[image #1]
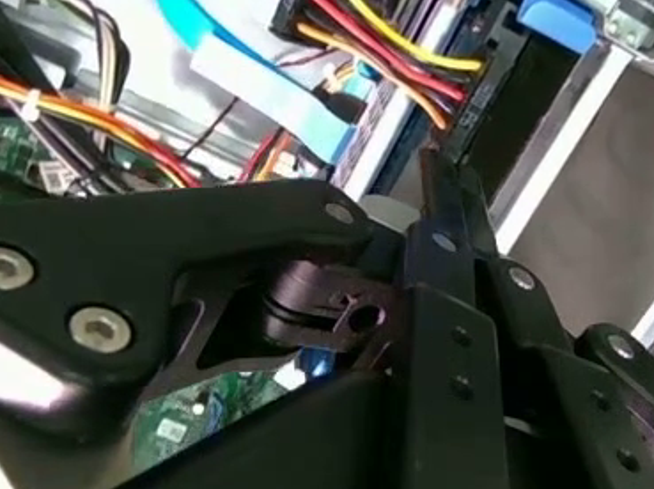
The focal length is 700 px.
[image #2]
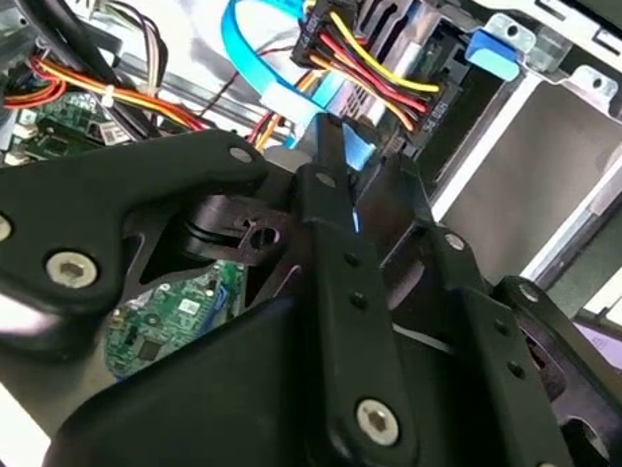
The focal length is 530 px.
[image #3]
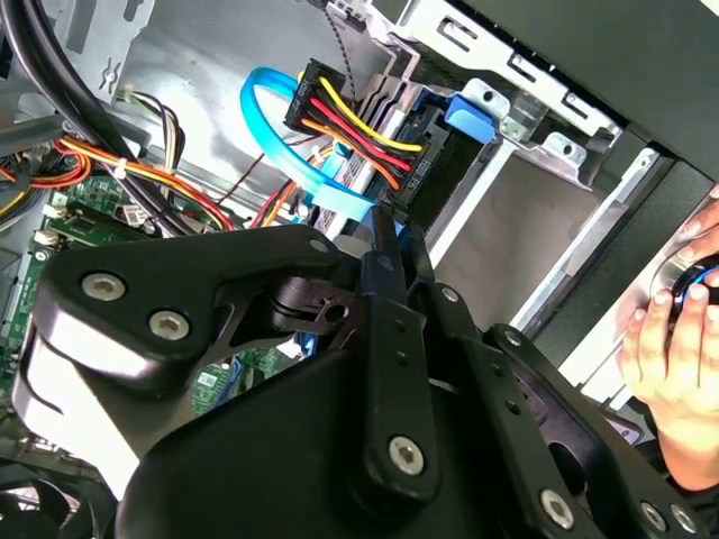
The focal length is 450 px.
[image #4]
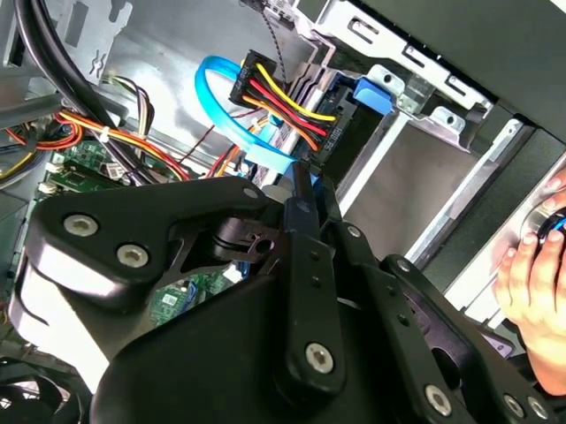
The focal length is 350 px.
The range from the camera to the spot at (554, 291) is 35 cm.
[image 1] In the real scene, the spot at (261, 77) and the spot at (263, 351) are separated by 5 cm, point to point.
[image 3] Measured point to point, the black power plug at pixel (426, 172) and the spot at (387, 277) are 6 cm apart.
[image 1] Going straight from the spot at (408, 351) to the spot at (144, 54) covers 26 cm.
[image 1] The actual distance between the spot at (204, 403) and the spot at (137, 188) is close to 14 cm.
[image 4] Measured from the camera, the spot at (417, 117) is 16 cm away.
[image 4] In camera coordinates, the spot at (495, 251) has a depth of 38 cm.
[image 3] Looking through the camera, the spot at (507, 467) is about 7 cm away.
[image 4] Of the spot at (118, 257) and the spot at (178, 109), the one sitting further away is the spot at (178, 109).
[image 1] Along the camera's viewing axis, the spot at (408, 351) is 9 cm out.
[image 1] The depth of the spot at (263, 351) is 11 cm.
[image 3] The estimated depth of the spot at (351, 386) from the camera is 8 cm.
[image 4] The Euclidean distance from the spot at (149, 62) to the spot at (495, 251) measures 39 cm.
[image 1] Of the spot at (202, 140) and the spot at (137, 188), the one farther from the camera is the spot at (202, 140).
